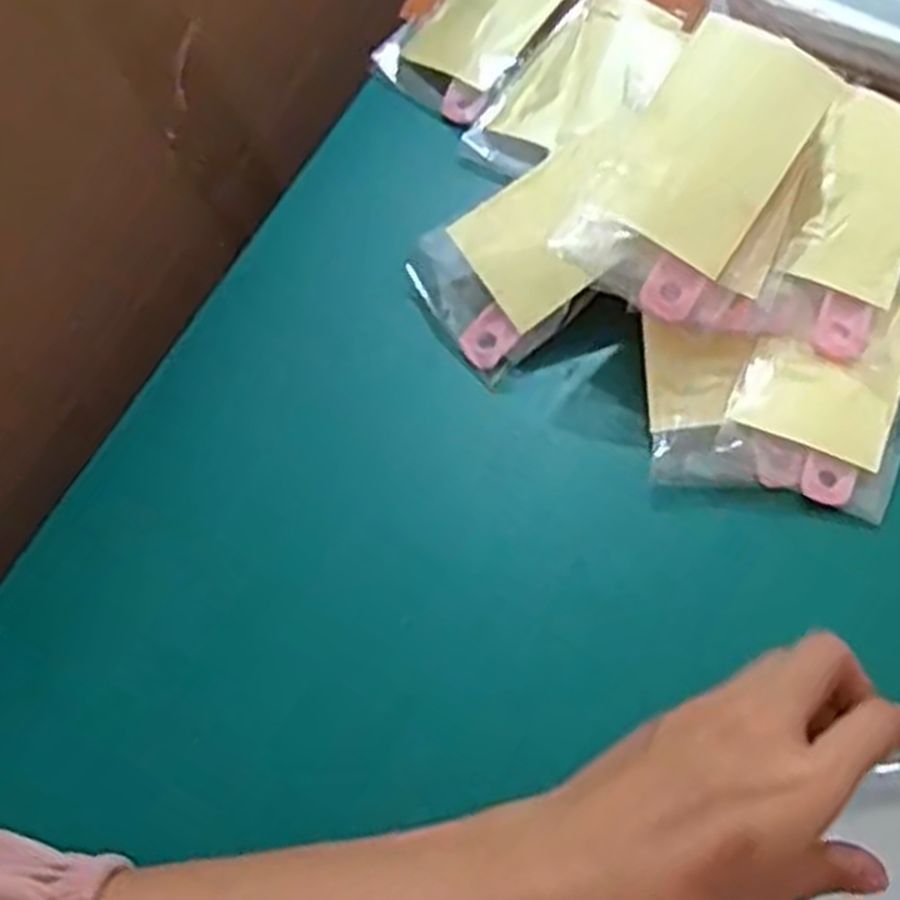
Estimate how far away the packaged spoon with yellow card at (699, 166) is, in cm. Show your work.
Endpoints: (780, 38), (615, 293)
Actual span ≈ 11.5 cm
Apparent span = sqrt((780 - 615)^2 + (293 - 38)^2) = 304 px
Focal length ≈ 970 px
Distance from the camera = focal length * actual span / apparent span = 970 * 11.5 / 304 = 36.7 cm
